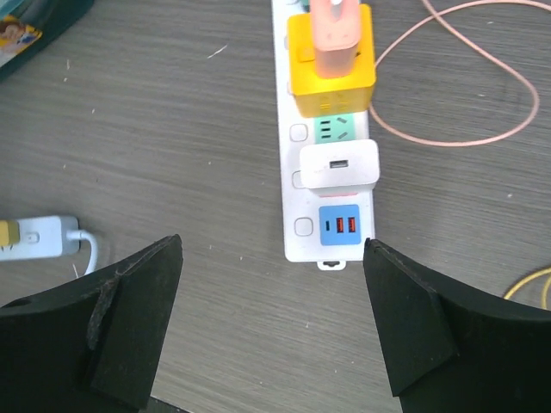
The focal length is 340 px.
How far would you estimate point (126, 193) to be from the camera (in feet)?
1.211

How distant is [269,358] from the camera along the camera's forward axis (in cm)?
33.1

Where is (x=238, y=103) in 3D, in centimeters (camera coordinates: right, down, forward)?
(-3.9, -10.4, 34.2)

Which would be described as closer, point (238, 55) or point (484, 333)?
point (484, 333)

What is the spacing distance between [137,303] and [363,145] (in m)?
0.178

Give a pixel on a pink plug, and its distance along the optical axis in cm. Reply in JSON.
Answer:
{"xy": [338, 30], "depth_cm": 19.1}

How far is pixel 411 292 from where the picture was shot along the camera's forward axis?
95 millimetres

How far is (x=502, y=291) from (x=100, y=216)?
406 millimetres

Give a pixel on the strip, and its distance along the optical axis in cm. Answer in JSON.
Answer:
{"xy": [284, 172], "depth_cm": 30.0}

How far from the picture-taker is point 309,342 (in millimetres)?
322

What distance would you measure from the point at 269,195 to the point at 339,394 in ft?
0.655

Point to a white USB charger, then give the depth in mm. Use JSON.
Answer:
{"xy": [339, 163], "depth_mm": 234}

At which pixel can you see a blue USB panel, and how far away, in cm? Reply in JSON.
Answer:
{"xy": [343, 226], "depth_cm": 28.7}

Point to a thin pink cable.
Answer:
[486,140]

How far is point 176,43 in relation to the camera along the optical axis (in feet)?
1.178

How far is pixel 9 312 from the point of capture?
0.199 feet

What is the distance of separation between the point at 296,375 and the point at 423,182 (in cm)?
21.8

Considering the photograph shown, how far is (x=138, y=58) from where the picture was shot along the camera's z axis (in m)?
0.369

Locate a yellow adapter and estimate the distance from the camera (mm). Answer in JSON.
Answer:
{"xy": [334, 96], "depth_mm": 246}

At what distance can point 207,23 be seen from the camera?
352 mm

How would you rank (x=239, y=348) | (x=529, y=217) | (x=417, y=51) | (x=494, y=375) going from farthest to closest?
(x=239, y=348) → (x=417, y=51) → (x=529, y=217) → (x=494, y=375)

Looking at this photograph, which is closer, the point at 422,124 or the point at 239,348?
the point at 422,124

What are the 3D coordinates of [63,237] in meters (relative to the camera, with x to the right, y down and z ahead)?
(-0.228, 0.034, 0.357)
